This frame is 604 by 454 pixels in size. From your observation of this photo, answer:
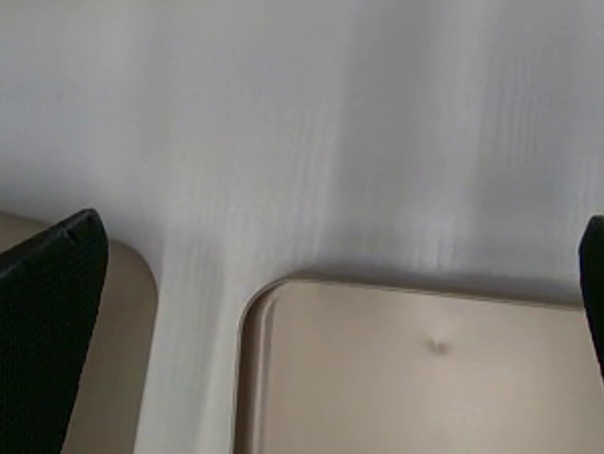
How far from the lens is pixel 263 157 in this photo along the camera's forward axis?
28.7 centimetres

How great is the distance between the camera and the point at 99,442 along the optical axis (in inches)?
11.31

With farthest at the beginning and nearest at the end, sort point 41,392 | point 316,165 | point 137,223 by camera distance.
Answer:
point 137,223
point 316,165
point 41,392

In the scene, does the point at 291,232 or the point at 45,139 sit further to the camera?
the point at 45,139

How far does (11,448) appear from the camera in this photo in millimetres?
118

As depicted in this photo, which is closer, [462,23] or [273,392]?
[462,23]

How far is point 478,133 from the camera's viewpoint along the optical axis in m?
0.261

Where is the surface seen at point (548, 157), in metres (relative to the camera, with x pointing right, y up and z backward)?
(0.082, 0.023, -0.254)

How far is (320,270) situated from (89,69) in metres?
0.120

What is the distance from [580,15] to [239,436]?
19.0 centimetres

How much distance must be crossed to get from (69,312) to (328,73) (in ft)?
0.530

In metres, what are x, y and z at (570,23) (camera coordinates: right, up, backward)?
(0.088, 0.067, -0.247)

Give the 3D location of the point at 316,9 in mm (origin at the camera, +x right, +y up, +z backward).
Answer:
(5, 78, -274)

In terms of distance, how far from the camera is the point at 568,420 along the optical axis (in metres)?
0.260

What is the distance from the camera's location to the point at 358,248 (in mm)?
279

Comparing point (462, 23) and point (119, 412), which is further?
point (119, 412)

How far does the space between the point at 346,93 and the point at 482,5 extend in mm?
56

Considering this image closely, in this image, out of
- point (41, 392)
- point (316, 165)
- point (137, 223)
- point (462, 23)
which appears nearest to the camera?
point (41, 392)

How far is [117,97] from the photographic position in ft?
0.998

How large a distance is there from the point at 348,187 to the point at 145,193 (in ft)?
0.263

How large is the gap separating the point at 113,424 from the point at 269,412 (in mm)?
56

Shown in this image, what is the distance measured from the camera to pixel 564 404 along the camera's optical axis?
260mm

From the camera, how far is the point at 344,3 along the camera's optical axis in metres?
0.271
